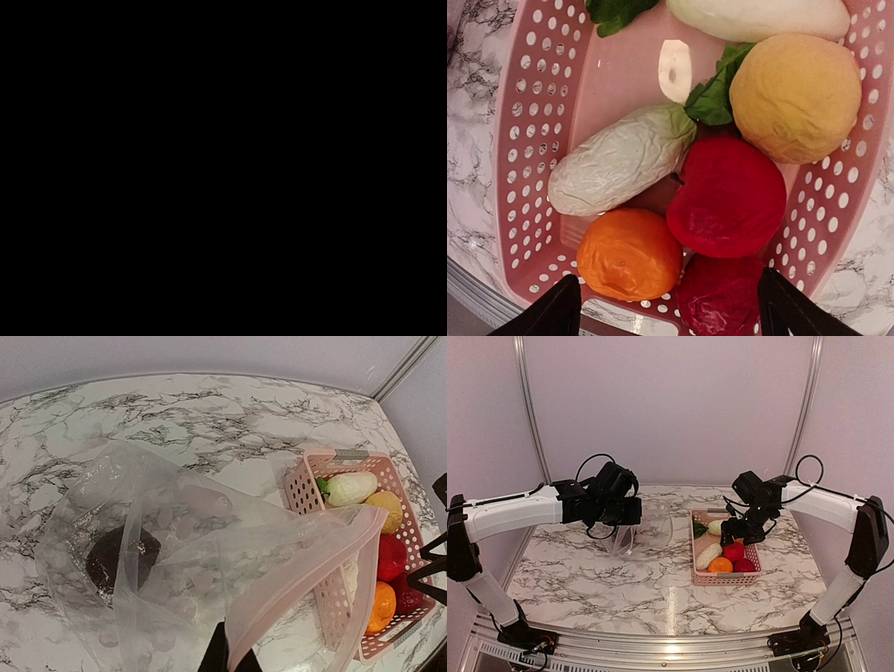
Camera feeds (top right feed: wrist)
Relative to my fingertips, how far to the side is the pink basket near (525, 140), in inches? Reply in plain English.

To line the gripper up with the pink basket near (525, 140), it needs to move 3.7 in left.

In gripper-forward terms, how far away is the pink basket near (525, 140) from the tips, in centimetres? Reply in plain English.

The approach depth from the fingertips to the pink basket near (525, 140) is about 7.4 cm.

